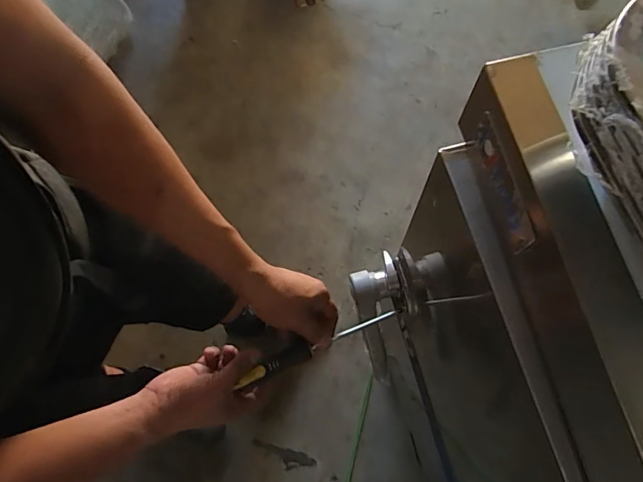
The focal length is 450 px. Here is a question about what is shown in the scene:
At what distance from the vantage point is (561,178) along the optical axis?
0.247m

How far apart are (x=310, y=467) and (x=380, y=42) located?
142.5cm

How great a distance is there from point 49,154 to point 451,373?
1304 millimetres

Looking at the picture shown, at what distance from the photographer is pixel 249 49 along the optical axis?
161.7 cm

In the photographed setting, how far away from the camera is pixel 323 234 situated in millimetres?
1382

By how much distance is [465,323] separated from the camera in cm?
145.0

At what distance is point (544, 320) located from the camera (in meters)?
0.268

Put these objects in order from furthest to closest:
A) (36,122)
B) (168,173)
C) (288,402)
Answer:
1. (288,402)
2. (168,173)
3. (36,122)

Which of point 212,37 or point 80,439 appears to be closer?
point 80,439

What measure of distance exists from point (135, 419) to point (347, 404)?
36.11 inches

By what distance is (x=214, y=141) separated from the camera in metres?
1.504

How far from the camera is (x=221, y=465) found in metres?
1.252

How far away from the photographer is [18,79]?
31.3cm

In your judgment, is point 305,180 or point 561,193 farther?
point 305,180

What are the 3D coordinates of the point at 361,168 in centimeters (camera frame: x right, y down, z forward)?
(13.4, -24.2, 147.6)

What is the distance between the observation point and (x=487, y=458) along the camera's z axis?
3.932 feet

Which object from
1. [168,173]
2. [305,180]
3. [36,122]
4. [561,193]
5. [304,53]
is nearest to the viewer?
[561,193]

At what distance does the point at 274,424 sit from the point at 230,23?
1381mm

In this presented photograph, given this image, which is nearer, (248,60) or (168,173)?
(168,173)

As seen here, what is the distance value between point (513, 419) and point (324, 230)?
0.770 metres

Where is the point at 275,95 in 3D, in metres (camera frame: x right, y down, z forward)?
(-0.160, -0.510, 1.561)

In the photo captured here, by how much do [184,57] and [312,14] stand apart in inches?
19.16

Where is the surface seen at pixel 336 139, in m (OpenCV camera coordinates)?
(0.053, -0.345, 1.516)
